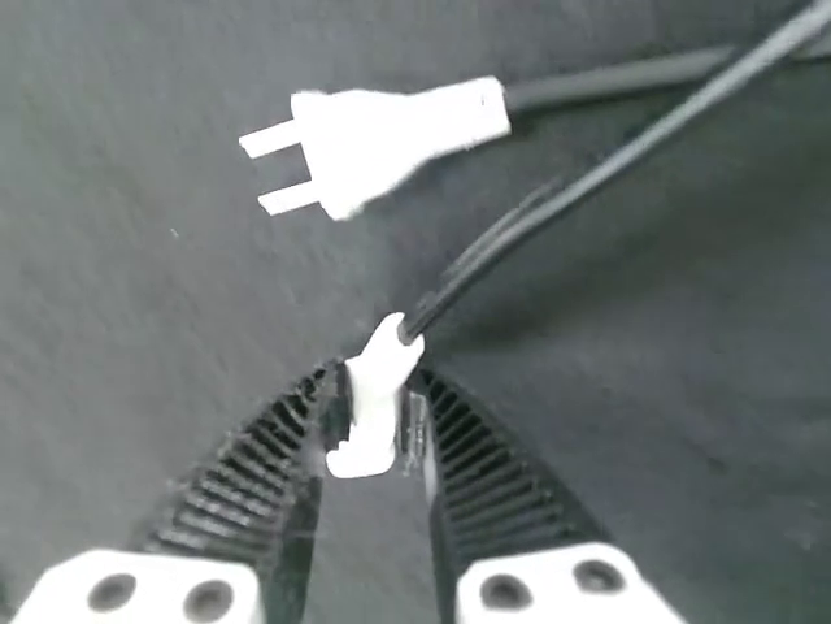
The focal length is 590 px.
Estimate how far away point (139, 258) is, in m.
0.15
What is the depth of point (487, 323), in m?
0.13
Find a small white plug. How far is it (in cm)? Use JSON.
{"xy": [365, 139], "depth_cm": 11.5}
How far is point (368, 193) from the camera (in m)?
0.12
